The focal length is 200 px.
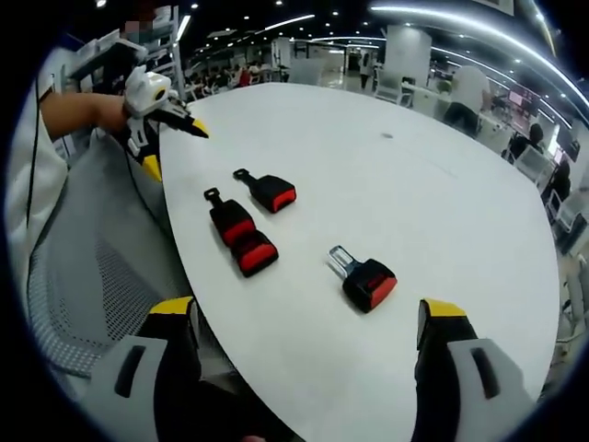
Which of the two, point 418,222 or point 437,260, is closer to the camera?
point 437,260

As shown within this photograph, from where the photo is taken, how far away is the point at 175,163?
48.5 cm

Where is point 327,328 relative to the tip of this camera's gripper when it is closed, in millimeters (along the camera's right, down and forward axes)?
(25, 57, 66)

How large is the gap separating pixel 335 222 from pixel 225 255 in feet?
0.576

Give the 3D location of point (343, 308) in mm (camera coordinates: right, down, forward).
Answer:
(50, 102, 209)

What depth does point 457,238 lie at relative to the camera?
0.278m

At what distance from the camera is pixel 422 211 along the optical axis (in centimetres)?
32.9

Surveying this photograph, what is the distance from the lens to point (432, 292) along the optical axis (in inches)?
8.32

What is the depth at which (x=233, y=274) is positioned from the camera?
24.1 cm

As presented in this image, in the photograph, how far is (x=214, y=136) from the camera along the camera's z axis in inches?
23.89

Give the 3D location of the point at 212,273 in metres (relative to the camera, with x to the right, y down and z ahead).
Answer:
(-0.121, 0.071, 0.241)

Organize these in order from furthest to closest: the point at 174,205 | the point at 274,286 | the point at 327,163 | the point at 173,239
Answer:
1. the point at 327,163
2. the point at 174,205
3. the point at 173,239
4. the point at 274,286

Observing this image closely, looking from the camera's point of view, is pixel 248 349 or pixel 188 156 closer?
pixel 248 349

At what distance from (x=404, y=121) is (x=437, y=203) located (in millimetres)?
690

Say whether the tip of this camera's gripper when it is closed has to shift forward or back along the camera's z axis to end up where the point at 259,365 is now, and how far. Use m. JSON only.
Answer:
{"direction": "forward", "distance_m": 0.035}

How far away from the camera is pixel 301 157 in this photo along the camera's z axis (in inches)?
18.62

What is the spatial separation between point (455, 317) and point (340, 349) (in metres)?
0.145

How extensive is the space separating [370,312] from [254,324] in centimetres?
13.5

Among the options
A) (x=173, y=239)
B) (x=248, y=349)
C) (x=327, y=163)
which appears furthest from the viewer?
(x=327, y=163)

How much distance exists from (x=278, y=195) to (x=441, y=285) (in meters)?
0.288

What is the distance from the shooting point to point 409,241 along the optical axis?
0.907 ft

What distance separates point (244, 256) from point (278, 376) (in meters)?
0.144

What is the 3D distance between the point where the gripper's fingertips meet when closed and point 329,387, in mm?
111

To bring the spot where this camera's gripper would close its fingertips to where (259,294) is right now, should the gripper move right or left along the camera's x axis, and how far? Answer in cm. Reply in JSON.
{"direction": "left", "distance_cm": 5.5}

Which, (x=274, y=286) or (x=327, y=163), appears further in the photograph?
(x=327, y=163)

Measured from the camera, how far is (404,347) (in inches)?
6.50

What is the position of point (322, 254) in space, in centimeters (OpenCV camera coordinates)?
(3.0, 4.6, 26.5)
